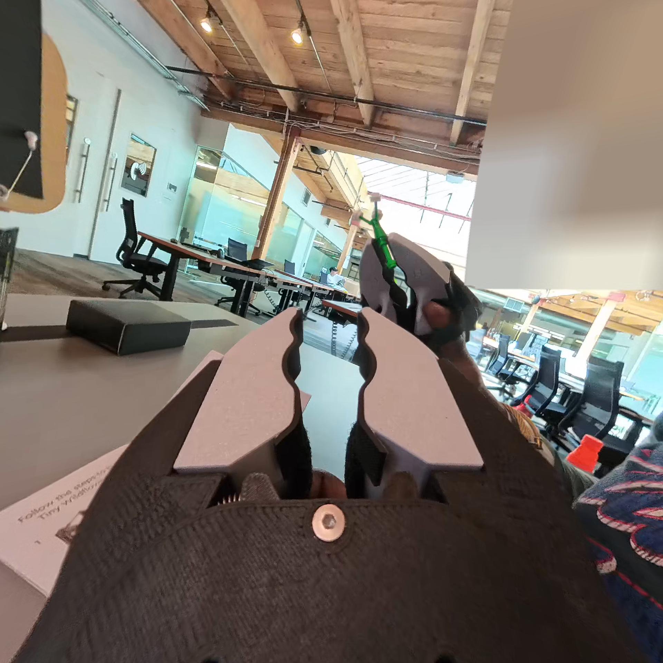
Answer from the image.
further back: the spot at pixel (19, 484) or the spot at pixel (16, 267): spot at pixel (16, 267)
the spot at pixel (281, 644)-the spot at pixel (325, 75) closer to camera: spot at pixel (281, 644)
depth reading for the spot at pixel (422, 94) (m): 3.4
